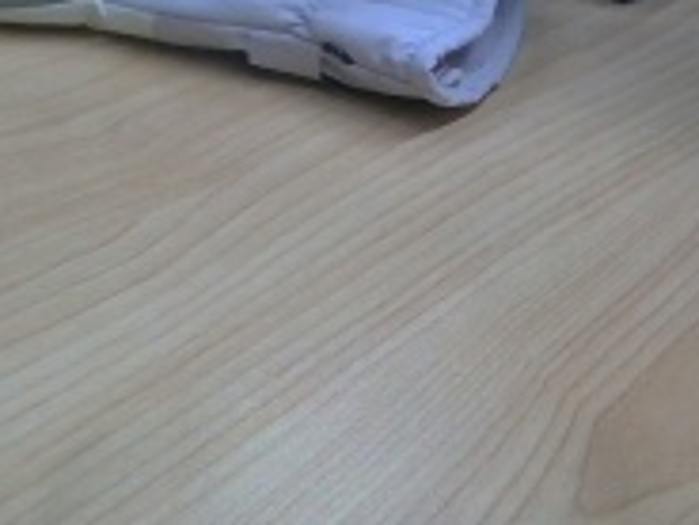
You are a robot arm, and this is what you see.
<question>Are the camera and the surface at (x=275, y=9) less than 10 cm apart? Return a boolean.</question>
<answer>False</answer>
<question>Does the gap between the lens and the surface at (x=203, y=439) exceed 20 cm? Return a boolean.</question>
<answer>False</answer>
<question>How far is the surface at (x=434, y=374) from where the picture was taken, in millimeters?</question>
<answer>180 mm.</answer>
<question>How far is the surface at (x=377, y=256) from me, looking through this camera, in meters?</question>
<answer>0.211 m.</answer>
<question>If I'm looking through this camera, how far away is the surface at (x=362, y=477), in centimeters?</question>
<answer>15.7 cm.</answer>
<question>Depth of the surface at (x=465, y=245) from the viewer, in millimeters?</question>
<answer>217 mm.</answer>
